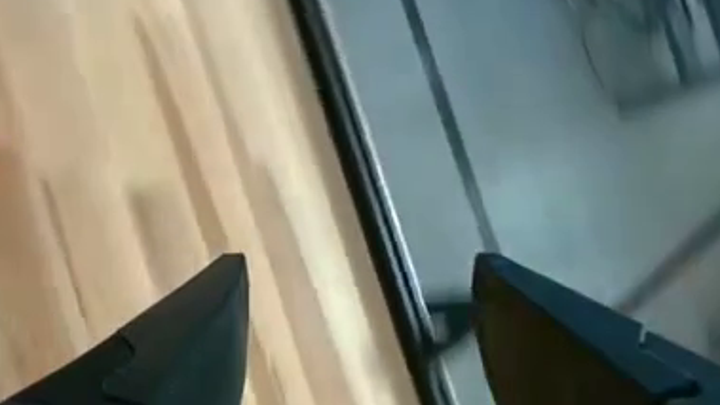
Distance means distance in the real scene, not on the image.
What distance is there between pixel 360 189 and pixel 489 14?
81.11 inches

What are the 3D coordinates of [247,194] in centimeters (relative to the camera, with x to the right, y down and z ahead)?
(-8.1, -0.6, 44.0)

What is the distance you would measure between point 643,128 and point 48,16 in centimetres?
312.7

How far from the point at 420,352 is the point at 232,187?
0.203 m

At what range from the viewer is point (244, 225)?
0.434 meters

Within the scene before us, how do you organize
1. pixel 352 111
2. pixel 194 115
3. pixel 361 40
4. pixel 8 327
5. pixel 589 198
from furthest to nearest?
1. pixel 589 198
2. pixel 361 40
3. pixel 352 111
4. pixel 194 115
5. pixel 8 327

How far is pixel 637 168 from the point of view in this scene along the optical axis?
294.6cm

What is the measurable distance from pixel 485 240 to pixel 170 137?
1.768 meters

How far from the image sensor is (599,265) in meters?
2.545

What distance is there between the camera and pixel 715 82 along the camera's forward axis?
2890mm

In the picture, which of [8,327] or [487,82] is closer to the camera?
[8,327]

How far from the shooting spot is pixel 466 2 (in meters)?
2.279

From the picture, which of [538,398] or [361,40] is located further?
[361,40]

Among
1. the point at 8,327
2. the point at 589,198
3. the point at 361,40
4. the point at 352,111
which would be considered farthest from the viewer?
the point at 589,198

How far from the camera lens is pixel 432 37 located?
2.094 meters

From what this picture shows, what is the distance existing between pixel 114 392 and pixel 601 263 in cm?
269.6

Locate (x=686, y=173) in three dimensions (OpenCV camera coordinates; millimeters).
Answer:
(1680, -152, 3303)

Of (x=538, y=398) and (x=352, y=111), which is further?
(x=352, y=111)

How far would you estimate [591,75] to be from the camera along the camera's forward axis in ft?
9.325

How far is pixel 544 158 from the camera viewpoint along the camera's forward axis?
243.0cm

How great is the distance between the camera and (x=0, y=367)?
0.313 metres

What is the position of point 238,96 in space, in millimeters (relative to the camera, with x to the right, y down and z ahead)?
(-91, -80, 451)

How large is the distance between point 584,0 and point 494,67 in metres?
0.915
